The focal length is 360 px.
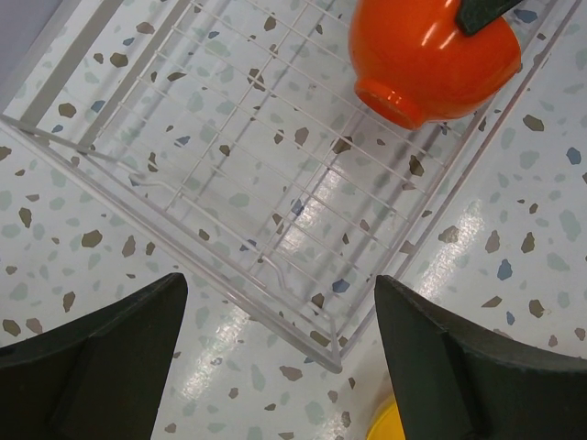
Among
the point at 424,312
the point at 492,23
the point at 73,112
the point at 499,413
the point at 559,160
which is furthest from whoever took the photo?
the point at 73,112

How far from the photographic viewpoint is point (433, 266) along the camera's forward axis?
1.047 feet

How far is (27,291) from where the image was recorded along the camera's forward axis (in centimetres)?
33.8

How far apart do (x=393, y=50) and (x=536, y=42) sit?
0.223 m

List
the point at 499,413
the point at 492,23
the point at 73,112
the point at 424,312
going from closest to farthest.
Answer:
1. the point at 499,413
2. the point at 424,312
3. the point at 492,23
4. the point at 73,112

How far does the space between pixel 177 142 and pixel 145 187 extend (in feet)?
0.172

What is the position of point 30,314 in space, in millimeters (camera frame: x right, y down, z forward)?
(-255, 87, 336)

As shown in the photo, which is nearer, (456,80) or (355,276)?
(456,80)

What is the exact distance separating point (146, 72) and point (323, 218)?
8.82 inches

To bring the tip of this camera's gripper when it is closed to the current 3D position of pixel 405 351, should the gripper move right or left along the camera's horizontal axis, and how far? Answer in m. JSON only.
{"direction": "right", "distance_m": 0.041}

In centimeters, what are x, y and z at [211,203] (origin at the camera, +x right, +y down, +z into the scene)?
(-8.2, -1.8, 33.5)

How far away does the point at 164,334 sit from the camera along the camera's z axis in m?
0.123

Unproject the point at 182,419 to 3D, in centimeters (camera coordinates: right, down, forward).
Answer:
(-10.7, 17.8, 32.2)

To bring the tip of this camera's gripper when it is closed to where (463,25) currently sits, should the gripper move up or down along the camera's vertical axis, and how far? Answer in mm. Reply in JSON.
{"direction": "up", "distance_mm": 123}

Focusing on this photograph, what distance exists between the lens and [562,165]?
1.047 feet

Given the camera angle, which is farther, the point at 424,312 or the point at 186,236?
the point at 186,236

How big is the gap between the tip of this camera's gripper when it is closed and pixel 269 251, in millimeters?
181

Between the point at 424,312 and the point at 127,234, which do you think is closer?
the point at 424,312

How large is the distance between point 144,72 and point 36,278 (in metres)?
0.223

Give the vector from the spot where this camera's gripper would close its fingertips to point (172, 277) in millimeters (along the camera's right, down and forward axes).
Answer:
(-40, -4, -12)

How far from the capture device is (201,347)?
0.325 meters

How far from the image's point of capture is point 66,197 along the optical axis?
0.342 metres

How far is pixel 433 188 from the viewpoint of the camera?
12.72 inches

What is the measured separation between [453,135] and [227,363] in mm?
294

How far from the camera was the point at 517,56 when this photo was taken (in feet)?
0.645

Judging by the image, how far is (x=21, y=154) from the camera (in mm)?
347
